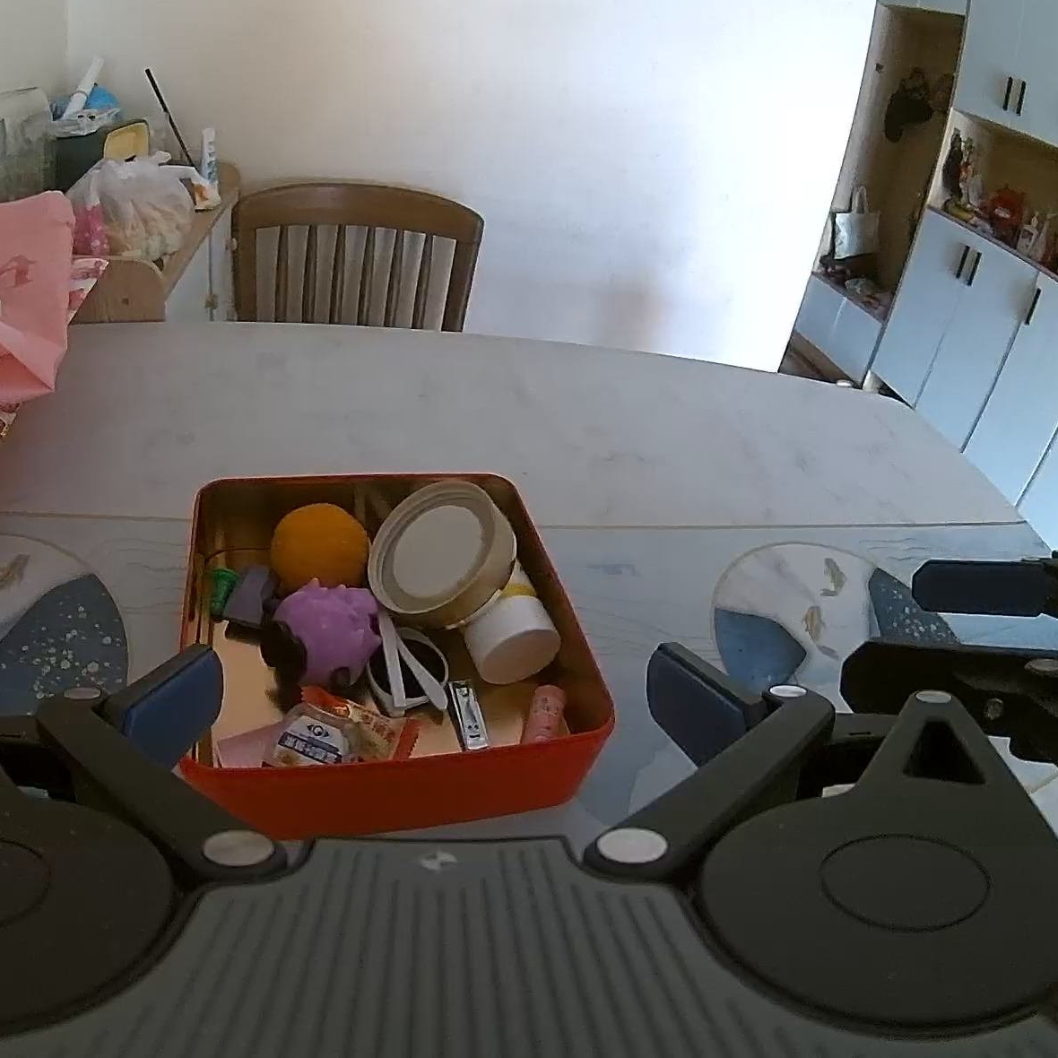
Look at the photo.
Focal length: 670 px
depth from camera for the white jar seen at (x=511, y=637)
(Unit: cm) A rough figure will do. About 31 cm.
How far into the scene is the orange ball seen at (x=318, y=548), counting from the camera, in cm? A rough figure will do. About 34 cm.
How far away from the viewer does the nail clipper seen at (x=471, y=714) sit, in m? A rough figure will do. About 0.32 m.
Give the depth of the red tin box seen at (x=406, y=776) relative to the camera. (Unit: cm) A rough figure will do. About 25 cm.
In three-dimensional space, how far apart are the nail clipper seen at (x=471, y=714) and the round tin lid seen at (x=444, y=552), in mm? About 82 mm.
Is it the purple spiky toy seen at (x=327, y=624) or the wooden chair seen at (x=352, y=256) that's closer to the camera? The purple spiky toy.
